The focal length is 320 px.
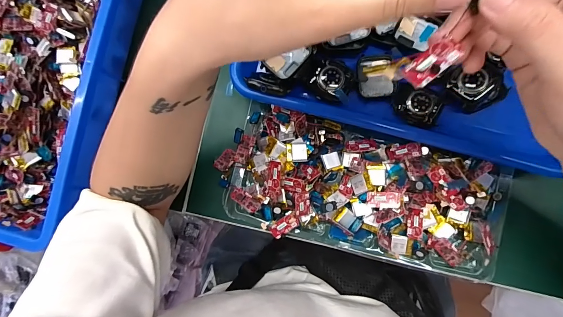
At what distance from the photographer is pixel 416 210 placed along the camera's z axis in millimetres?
295

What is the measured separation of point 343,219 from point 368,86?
134 mm

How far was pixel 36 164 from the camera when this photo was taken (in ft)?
1.165

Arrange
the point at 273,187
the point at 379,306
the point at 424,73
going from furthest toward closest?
the point at 379,306
the point at 273,187
the point at 424,73

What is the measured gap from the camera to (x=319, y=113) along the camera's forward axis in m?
0.313

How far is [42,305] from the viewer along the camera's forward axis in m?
0.197

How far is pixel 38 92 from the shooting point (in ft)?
1.129

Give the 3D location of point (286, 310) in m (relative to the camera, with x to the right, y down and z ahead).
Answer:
(0.005, 0.134, 0.280)

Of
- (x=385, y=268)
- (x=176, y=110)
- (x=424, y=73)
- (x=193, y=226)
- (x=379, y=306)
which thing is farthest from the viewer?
(x=193, y=226)

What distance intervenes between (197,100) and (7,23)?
1.060ft

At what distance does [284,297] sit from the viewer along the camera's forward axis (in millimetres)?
311

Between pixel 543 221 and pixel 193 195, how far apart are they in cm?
34.4

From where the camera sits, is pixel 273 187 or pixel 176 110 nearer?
pixel 176 110

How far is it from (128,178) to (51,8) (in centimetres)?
23.8

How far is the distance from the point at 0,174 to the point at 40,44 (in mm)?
164

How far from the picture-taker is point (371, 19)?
0.121 m

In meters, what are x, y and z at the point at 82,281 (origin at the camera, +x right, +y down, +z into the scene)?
(-0.130, 0.081, 0.207)

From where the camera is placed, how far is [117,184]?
0.796 ft

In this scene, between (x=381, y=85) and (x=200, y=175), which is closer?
(x=381, y=85)

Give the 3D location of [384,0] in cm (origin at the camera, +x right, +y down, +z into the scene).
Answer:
(3.8, -5.8, 11.6)

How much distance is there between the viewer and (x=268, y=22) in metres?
0.120

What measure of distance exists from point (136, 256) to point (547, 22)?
277 mm

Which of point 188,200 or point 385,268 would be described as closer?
point 188,200
